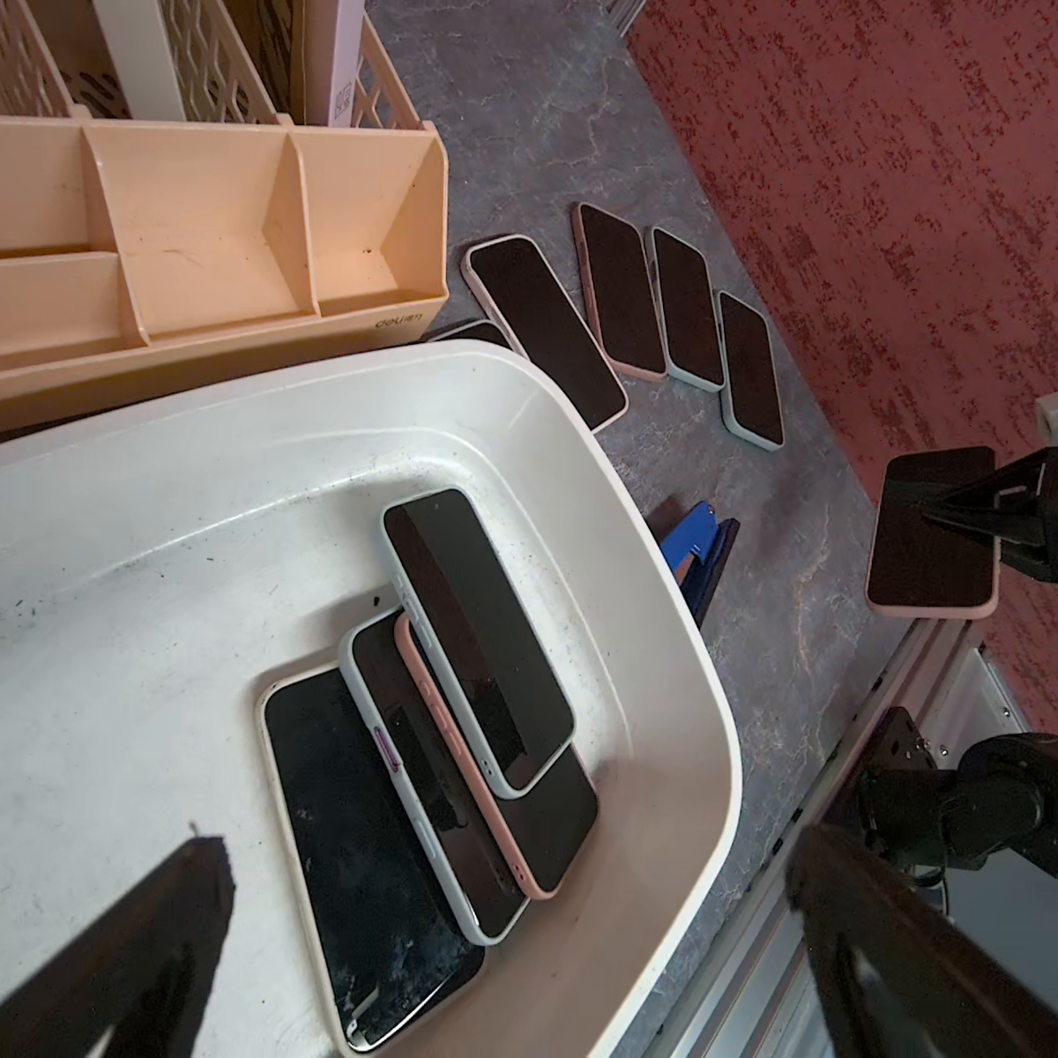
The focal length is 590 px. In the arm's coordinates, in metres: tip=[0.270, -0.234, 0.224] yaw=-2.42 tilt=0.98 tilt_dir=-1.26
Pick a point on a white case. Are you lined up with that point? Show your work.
White case: pixel (347, 659)
Going straight down, the gripper lands at: (276, 819)
Gap right in the picture ≈ 0.018 m
Gap up in the picture ≈ 0.063 m
Picture right, in the arm's axes = (cos(yaw), sin(yaw)) = (cos(-2.42), sin(-2.42)) = (-0.751, -0.661)
Picture up, in the arm's axes = (-sin(yaw), cos(yaw)) = (0.661, -0.751)
Move = gap right × picture right + gap up × picture up = 0.018 × (-0.751, -0.661) + 0.063 × (0.661, -0.751) = (0.028, -0.059) m
Target = tip + move = (0.270, -0.234) + (0.028, -0.059) = (0.298, -0.293) m
Distance to move = √(0.028² + (-0.059)²) = 0.065 m
Lined up (within 0.02 m)? 0.065 ≥ 0.02, so no
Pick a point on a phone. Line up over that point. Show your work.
Phone: pixel (506, 270)
Going straight down, the gripper lands at: (276, 819)
Gap right in the picture ≈ 0.110 m
Gap up in the picture ≈ 0.341 m
Picture right, in the arm's axes = (cos(yaw), sin(yaw)) = (cos(-2.42), sin(-2.42)) = (-0.751, -0.661)
Picture up, in the arm's axes = (-sin(yaw), cos(yaw)) = (0.661, -0.751)
Move = gap right × picture right + gap up × picture up = 0.110 × (-0.751, -0.661) + 0.341 × (0.661, -0.751) = (0.143, -0.329) m
Target = tip + move = (0.270, -0.234) + (0.143, -0.329) = (0.413, -0.563) m
Distance to move = √(0.143² + (-0.329)²) = 0.359 m
Lined up already (within 0.02 m)? 0.359 ≥ 0.02, so no
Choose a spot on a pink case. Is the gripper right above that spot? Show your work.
Pink case: pixel (400, 629)
Going straight down, the gripper lands at: (276, 819)
Gap right in the picture ≈ 0.042 m
Gap up in the picture ≈ 0.078 m
Picture right, in the arm's axes = (cos(yaw), sin(yaw)) = (cos(-2.42), sin(-2.42)) = (-0.751, -0.661)
Picture up, in the arm's axes = (-sin(yaw), cos(yaw)) = (0.661, -0.751)
Move = gap right × picture right + gap up × picture up = 0.042 × (-0.751, -0.661) + 0.078 × (0.661, -0.751) = (0.020, -0.086) m
Target = tip + move = (0.270, -0.234) + (0.020, -0.086) = (0.290, -0.320) m
Distance to move = √(0.020² + (-0.086)²) = 0.088 m
Lined up (within 0.02 m)? 0.088 ≥ 0.02, so no
